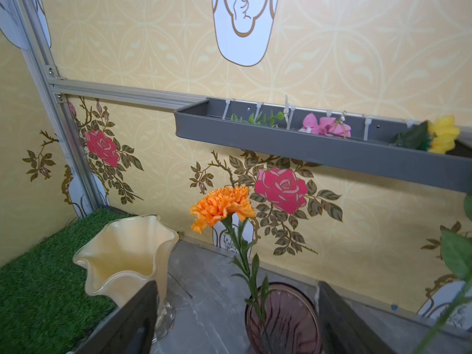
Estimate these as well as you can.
A rope from the camera is just long enough to reach the cream-amber vase. Would it reach the marigold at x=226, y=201 too?
yes
If this shot were displayed mirrored, like a selfie preview, is the cream-amber vase on the right or left of the marigold?
right
Which has less clearance from the photo's top edge, the marigold or the cream-amber vase?
the marigold
Would the marigold have to move rightward in the image to sit directly above or below the cream-amber vase?
no
